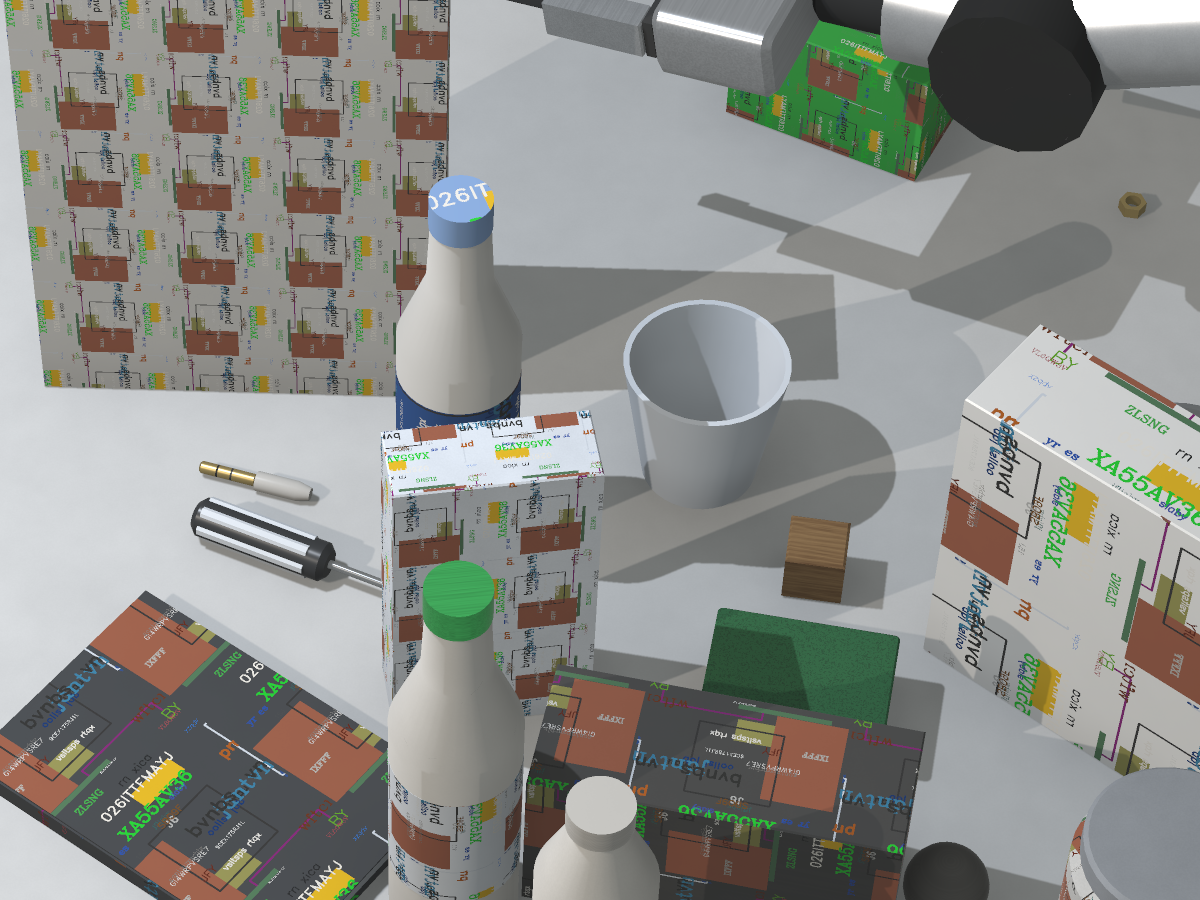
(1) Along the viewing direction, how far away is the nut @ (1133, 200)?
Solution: 2.12 meters.
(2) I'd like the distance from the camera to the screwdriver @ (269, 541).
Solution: 1.92 meters.
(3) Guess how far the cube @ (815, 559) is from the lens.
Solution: 1.92 meters.
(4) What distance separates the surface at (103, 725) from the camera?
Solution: 1.86 meters.
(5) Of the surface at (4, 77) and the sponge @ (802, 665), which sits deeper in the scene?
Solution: The surface at (4, 77).
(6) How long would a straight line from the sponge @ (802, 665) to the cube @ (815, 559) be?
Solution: 0.07 meters.
